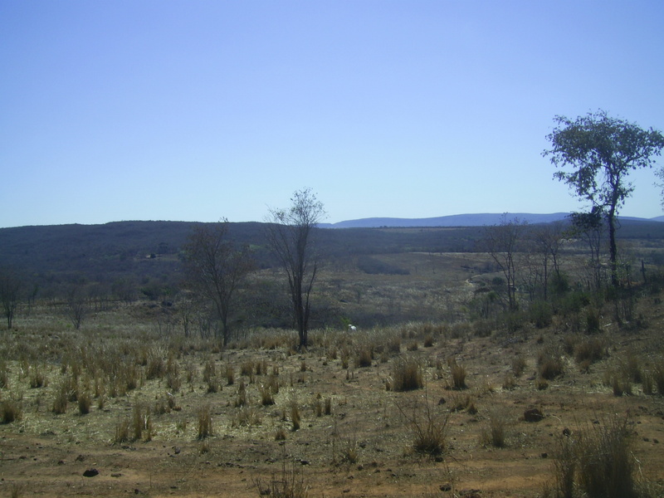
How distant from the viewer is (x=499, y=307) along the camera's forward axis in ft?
89.6

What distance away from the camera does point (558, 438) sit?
20.3ft

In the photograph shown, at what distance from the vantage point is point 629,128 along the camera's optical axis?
18.5 metres

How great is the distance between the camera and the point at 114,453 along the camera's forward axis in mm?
6719

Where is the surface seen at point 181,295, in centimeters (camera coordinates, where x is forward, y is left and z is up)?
(4256, 1276, -397)

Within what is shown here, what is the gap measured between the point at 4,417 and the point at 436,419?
6.84 m

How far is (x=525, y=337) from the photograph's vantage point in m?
14.8

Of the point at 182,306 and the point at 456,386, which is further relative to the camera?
the point at 182,306

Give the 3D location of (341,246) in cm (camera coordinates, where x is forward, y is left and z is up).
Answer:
(6962, -132, 40)

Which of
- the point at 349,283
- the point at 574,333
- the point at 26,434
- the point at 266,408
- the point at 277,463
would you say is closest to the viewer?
the point at 277,463

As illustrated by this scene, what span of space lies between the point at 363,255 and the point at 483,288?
90.3 feet

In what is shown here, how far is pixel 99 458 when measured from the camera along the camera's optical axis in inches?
257

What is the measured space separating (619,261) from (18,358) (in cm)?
1947

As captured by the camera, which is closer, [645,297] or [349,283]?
[645,297]

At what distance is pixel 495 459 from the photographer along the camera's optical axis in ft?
19.3

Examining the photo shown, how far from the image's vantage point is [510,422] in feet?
23.7

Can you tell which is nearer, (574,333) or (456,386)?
(456,386)

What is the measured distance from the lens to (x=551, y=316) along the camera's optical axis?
16.3 m

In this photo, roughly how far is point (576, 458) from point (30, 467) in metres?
6.27

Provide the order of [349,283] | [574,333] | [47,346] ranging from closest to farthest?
[574,333], [47,346], [349,283]

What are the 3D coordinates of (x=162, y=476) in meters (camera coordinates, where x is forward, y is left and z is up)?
(5.91, 2.00, -2.68)

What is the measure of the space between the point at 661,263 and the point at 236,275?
21.2m

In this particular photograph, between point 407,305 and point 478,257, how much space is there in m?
31.1
